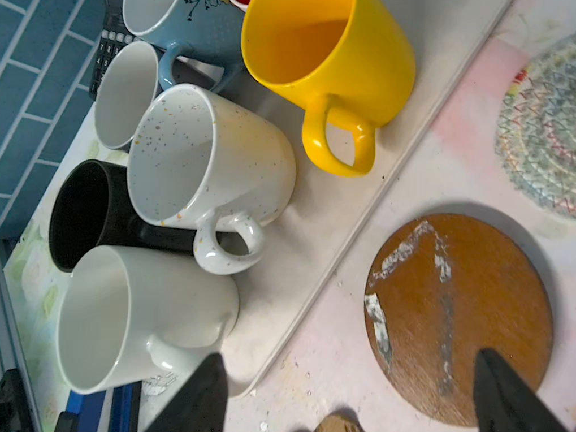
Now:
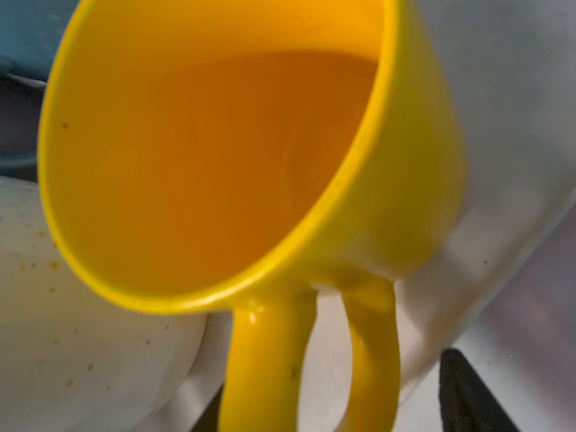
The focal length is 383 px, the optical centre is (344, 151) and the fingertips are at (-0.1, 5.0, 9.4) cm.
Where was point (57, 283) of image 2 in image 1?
[241, 125]
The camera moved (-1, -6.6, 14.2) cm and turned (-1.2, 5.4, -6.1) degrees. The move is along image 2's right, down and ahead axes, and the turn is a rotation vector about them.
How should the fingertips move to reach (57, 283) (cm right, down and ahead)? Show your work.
In image 1: (241, 125)
Lens distortion: small
Without the rotation = (241, 125) rotated by (1.2, -5.4, 6.1) degrees = (205, 103)
Parallax in y = 103 - 283 = -180 px
Pixels from centre = 103 - 151 = -48 px
Depth = (focal length * move down - pixels from centre * move ahead) / parallax = (383 * (-6.6) - (-48) * 14.2) / (-180) = (-2527.8 - (-681.6)) / (-180) = -1846.2 / (-180) = 10.3 cm
Right of the camera ≈ -7.8 cm
Down from the camera ≈ 3.3 cm
From the fingertips = (right, down, depth) - fingertips = (-7.8, 3.3, 10.3) - (-0.1, 5.0, 9.4) = (-7.7, -1.7, 0.9) cm
Would the fingertips close on that exact spot? no
